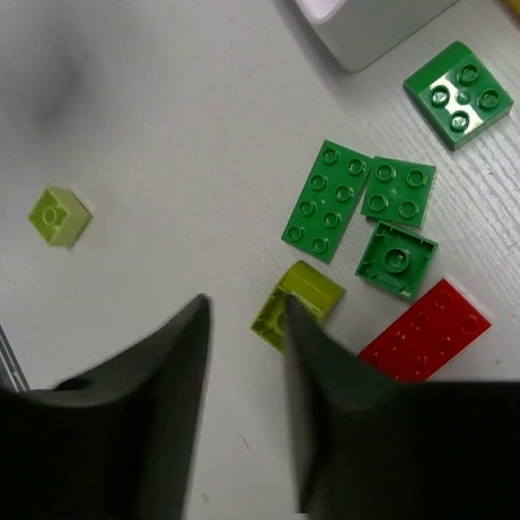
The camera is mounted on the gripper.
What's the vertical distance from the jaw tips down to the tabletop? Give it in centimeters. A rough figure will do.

12cm

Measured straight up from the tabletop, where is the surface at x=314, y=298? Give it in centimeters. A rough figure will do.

2cm

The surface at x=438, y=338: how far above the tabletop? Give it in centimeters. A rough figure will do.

2cm

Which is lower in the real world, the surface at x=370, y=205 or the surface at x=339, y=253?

the surface at x=339, y=253

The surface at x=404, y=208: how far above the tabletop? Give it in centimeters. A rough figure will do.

2cm

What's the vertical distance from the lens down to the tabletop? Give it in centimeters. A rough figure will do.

26cm

